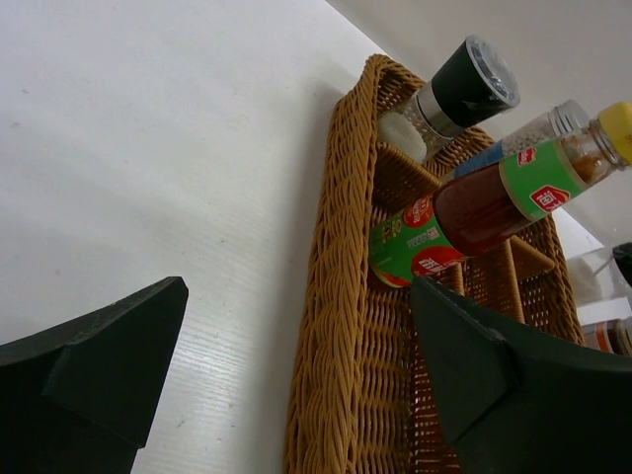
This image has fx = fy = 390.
Of the spot at pixel (x=153, y=229) and the spot at pixel (x=279, y=186), the camera is closer to the spot at pixel (x=153, y=229).
The spot at pixel (x=140, y=255) has a depth from the camera of 8.7 inches.
Checking the spot at pixel (x=348, y=254) against the spot at pixel (x=285, y=205), the one with less depth is the spot at pixel (x=348, y=254).
From the spot at pixel (x=285, y=205) to the spot at pixel (x=263, y=180) it is 1.0 inches.
In camera coordinates, the spot at pixel (x=90, y=254) has a depth of 8.1 inches.
The direct distance between the spot at pixel (x=140, y=255) and the spot at pixel (x=279, y=186) works out to 4.8 inches.
Relative to the camera, the spot at pixel (x=263, y=180) sits at a depth of 11.7 inches.
